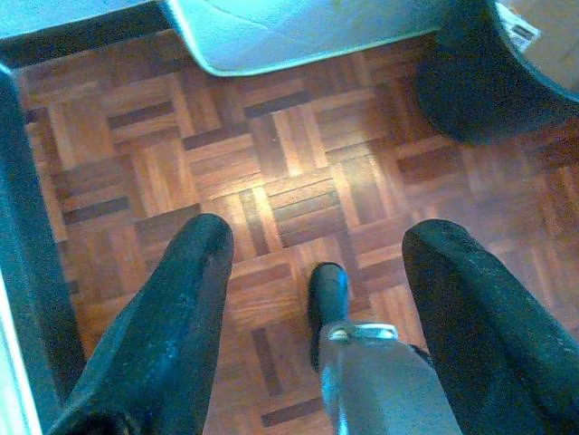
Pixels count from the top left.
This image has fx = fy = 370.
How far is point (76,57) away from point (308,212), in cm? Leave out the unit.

51

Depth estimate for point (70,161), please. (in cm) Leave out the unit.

66

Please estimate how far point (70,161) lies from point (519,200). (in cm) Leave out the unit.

82

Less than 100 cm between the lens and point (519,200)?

yep

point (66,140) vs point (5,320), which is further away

point (66,140)

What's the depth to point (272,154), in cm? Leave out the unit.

66

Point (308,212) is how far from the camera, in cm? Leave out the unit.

66

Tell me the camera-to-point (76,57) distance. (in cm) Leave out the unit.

66

